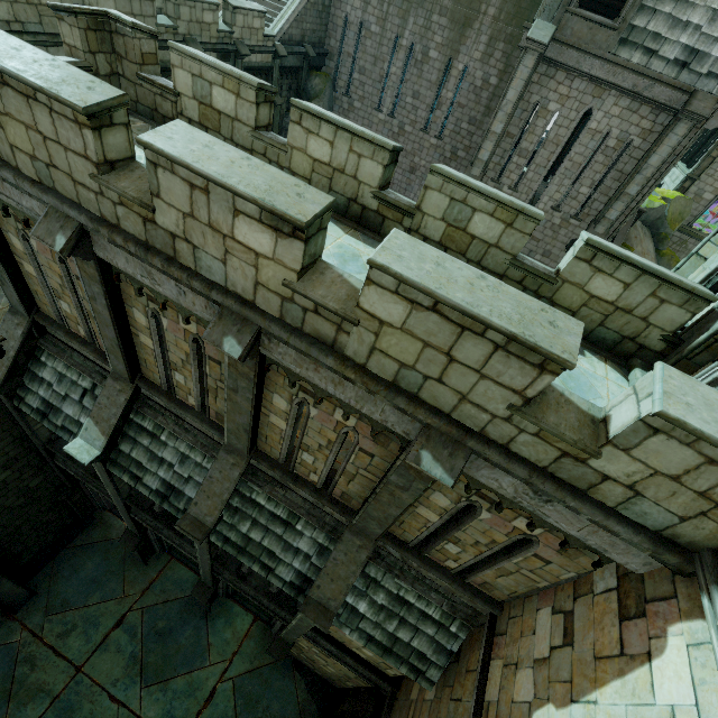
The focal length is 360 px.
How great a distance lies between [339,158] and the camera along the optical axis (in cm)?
662

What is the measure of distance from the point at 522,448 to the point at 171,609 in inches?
628

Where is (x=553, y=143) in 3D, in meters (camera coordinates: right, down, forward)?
(9.01, -10.00, 16.62)

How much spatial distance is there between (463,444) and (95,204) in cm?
600

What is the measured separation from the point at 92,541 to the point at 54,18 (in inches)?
702

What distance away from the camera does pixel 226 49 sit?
1536 centimetres

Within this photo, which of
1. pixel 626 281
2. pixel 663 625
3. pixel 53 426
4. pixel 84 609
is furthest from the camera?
pixel 84 609

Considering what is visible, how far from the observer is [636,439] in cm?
351

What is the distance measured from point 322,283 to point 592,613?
20.0 ft

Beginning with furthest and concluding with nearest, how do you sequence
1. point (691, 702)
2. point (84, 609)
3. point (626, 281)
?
point (84, 609)
point (626, 281)
point (691, 702)

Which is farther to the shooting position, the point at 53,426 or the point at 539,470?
the point at 53,426

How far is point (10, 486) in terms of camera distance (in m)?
11.3

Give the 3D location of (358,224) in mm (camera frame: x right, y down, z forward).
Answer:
(-11, -2696, 7219)

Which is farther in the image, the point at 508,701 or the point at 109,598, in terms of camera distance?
the point at 109,598

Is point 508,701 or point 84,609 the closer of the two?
point 508,701

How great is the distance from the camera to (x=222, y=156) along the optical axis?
4078 mm

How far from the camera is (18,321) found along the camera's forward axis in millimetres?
8672

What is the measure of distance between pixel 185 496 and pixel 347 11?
2546 cm

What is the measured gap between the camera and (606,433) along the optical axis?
3781mm

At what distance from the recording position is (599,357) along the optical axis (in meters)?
6.41

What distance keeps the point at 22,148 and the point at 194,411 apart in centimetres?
523

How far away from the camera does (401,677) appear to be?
9.66m

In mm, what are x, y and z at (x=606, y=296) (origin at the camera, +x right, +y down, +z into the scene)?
(4134, -1041, 6000)
